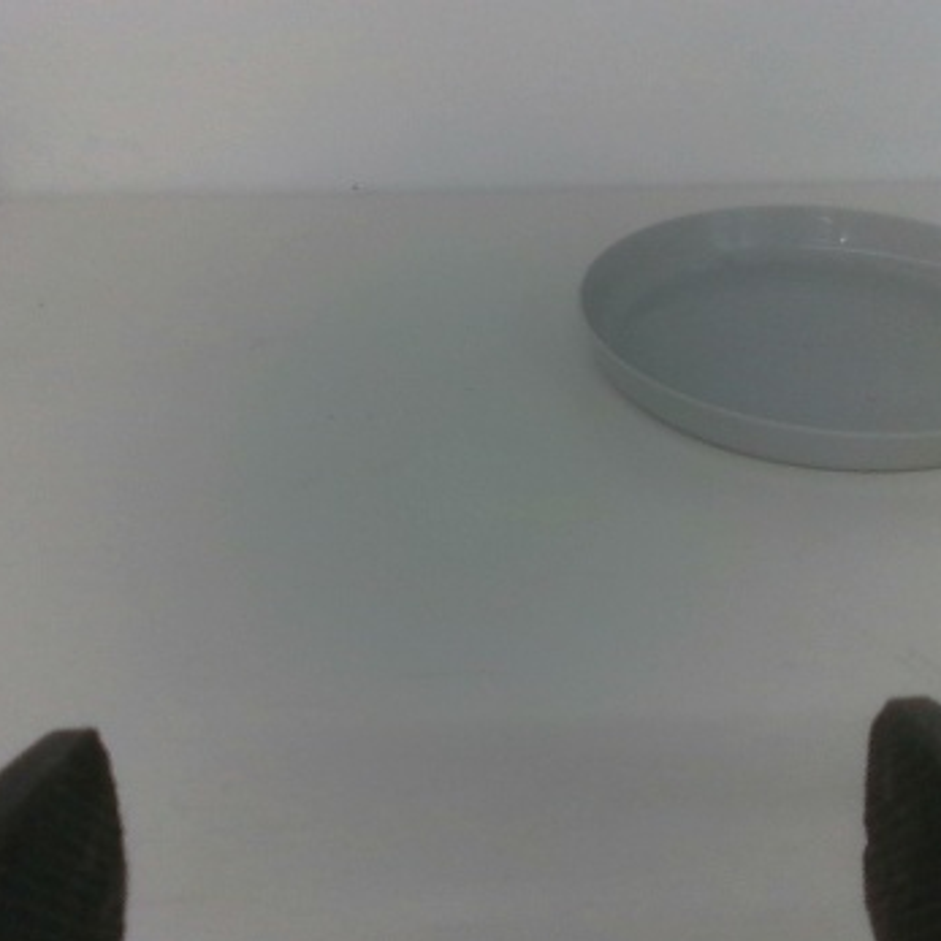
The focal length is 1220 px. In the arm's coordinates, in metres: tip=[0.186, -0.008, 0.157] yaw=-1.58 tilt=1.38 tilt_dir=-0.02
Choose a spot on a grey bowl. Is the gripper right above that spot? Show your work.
Grey bowl: at (836, 332)
Going straight down, the gripper lands: below the image
Gap right in the image ≈ 0.150 m
Gap up in the image ≈ 0.358 m
Image right, in the arm's axes = (cos(yaw), sin(yaw)) = (cos(-1.58), sin(-1.58)) = (-0.009, -1.000)
Image up, in the arm's axes = (-sin(yaw), cos(yaw)) = (1.000, -0.009)
Move = gap right * image right + gap up * image up = 0.150 * (-0.009, -1.000) + 0.358 * (1.000, -0.009) = (0.357, -0.153) m
New position = tip + move = (0.186, -0.008) + (0.357, -0.153) = (0.543, -0.161) m
Distance to move = sqrt(0.357^2 + (-0.153)^2) = 0.388 m
Lined up (within 0.02 m)? 0.388 >= 0.02, so no
